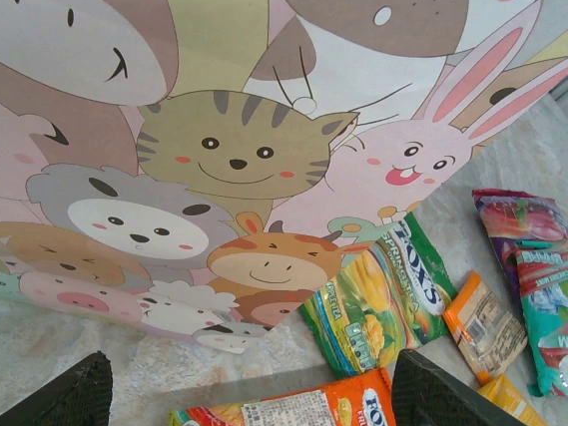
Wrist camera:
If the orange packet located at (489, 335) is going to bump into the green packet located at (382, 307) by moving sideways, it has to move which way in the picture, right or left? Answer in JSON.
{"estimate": "left"}
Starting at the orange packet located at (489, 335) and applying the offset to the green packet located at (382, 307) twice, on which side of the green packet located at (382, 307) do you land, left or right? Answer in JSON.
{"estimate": "left"}
